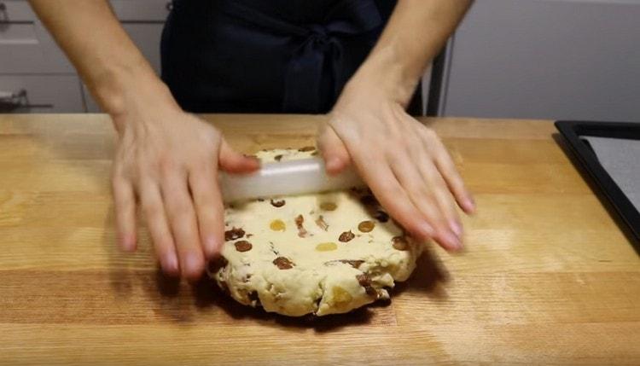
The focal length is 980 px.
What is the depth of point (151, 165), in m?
0.849
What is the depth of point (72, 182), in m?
0.995
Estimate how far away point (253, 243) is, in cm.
84.4
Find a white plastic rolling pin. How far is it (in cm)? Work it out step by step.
Position in the image: (285, 180)
Endpoints: (220, 185), (357, 175)
Apparent span = √((357 − 220)² + (185 − 175)²) = 137 px
Actual span ≈ 12.5 cm
Depth = focal length × actual span ÷ apparent span = 980 × 12.5 ÷ 137 = 89.4 cm
